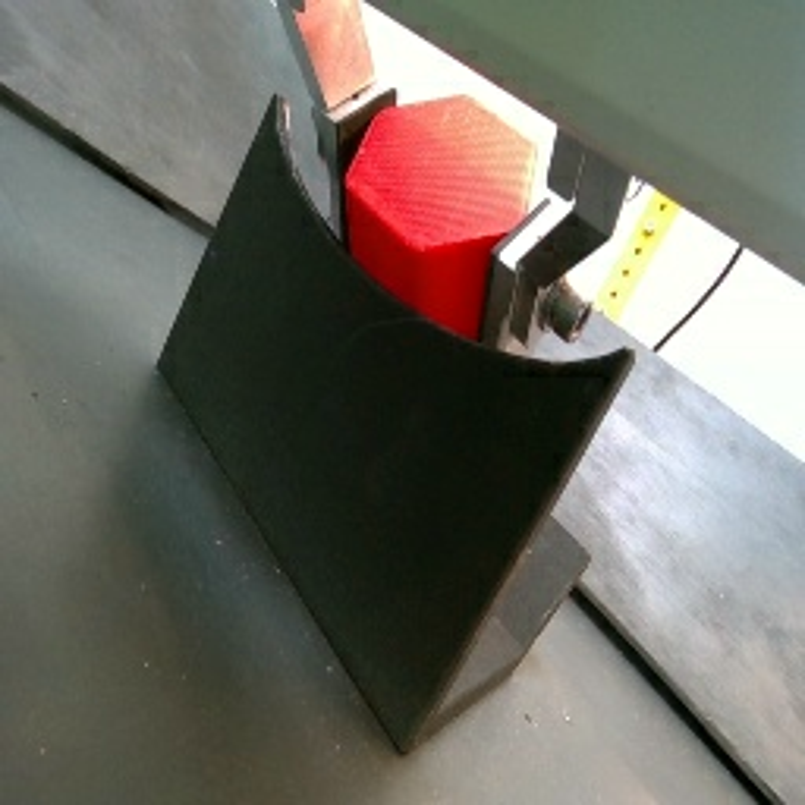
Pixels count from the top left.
Prompt: Before the grasp: does the bright red hexagonal prism at (435, 187) fit within a 2.9 cm grip aperture?
Response: no

Prompt: What's the depth of the bright red hexagonal prism at (435, 187) in this frame, in centimetres? A rough figure will do.
Response: 12 cm

